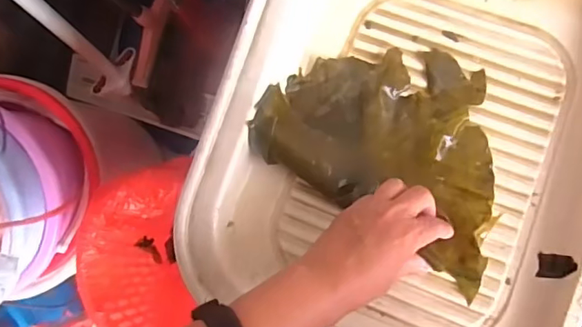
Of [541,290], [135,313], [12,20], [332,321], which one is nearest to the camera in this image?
[332,321]

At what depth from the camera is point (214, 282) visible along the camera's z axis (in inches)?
19.01

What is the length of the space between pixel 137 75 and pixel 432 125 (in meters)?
0.816

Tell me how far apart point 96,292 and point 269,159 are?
1.483ft

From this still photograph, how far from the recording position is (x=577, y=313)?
17.40 inches

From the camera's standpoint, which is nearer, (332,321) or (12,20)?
(332,321)

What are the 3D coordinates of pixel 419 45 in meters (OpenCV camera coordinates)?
(0.130, -0.118, 0.535)

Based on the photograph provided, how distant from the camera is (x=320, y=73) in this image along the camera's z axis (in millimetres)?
535

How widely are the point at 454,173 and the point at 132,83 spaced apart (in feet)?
2.781

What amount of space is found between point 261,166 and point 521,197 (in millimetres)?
245

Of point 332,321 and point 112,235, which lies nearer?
point 332,321

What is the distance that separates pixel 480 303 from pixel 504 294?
0.023 m

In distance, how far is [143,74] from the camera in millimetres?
1158

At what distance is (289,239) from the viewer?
1.645 feet

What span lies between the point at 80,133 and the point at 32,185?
4.91 inches

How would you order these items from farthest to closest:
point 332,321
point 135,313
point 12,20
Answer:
point 12,20 > point 135,313 > point 332,321

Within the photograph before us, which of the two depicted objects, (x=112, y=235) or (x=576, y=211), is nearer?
(x=576, y=211)

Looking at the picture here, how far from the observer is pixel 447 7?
0.547 meters

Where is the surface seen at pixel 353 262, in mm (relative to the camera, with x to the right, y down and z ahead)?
(47, 75, 401)

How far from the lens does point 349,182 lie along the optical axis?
49.4 centimetres

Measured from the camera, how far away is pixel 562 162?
1.628 ft

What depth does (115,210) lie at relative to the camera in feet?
2.600

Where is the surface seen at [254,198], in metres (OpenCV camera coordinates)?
(-0.036, 0.034, 0.515)
